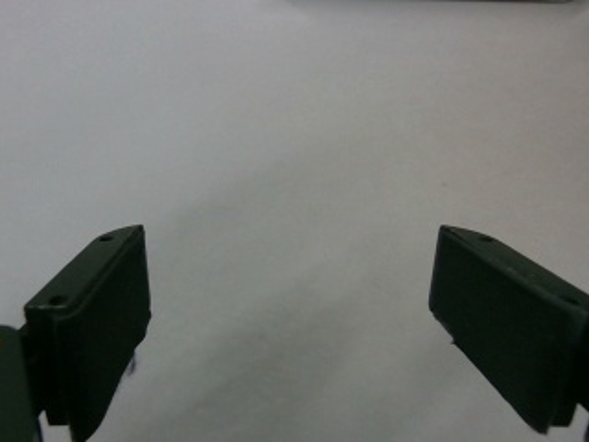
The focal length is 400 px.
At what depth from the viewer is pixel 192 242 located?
0.151 m

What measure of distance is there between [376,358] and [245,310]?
1.79 inches

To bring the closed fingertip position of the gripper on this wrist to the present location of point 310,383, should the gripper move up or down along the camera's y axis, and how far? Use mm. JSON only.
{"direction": "down", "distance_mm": 43}

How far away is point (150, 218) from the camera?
156 millimetres

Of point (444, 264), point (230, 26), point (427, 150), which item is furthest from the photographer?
point (230, 26)

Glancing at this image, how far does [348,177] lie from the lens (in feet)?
0.544

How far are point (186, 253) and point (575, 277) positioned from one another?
136mm

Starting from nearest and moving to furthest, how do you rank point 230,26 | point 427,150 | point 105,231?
point 105,231 < point 427,150 < point 230,26

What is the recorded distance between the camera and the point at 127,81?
19.6 cm

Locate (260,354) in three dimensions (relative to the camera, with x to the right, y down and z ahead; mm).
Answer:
(-11, 44, 130)

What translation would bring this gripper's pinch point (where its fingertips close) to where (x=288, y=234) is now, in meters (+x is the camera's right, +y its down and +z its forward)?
(-0.002, -0.002, 0.038)

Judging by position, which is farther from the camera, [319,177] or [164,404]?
[319,177]

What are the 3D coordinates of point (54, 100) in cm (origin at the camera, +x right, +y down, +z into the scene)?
(-12.1, -6.1, 19.0)

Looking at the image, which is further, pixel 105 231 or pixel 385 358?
pixel 105 231

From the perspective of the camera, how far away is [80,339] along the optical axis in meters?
0.060

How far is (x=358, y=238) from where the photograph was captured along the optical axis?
0.152 m

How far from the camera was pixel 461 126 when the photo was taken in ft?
0.588

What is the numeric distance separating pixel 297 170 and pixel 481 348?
0.328ft

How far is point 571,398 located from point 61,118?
211 millimetres

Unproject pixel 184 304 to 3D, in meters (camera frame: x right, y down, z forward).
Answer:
(-0.039, 0.030, 0.138)

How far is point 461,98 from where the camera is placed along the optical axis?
0.188 meters

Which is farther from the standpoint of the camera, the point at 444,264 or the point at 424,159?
the point at 424,159

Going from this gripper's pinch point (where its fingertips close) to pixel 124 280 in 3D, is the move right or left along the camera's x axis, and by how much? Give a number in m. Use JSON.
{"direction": "left", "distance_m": 0.033}

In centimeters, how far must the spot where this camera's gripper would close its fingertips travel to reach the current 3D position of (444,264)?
4.0

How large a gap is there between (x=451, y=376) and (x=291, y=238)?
69 millimetres

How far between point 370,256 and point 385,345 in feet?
0.103

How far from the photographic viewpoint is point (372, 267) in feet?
0.478
